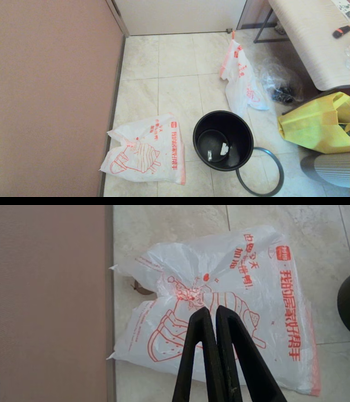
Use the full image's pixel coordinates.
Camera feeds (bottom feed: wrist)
* **distance the spot at [349, 384] to the new bag at [217, 267]:** 40.7 centimetres
* **the new bag at [217, 267] distance to camera:** 61.2 centimetres
* **the spot at [221, 274] distance from viewpoint:** 62.9 centimetres
